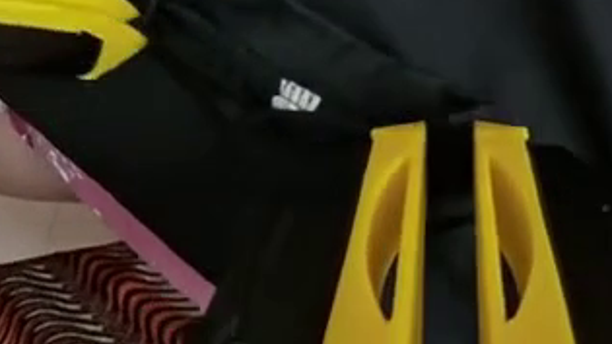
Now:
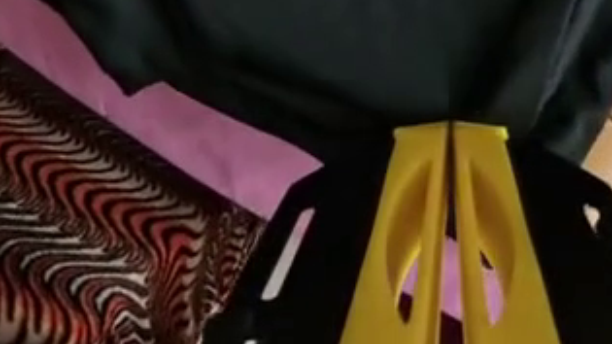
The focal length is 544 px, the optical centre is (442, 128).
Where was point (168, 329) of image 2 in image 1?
out of view
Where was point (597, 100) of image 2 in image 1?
out of view
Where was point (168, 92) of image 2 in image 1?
out of view
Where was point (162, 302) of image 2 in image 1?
out of view
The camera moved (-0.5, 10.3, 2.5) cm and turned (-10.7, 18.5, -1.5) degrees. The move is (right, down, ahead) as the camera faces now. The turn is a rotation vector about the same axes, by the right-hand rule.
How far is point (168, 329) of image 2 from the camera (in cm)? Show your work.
Same point in image 1: out of view, so can't triangulate
Depth by eye ~ 31.7 cm
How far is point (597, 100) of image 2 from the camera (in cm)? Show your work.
Same point in image 1: out of view, so can't triangulate
Depth by eye ~ 22.8 cm
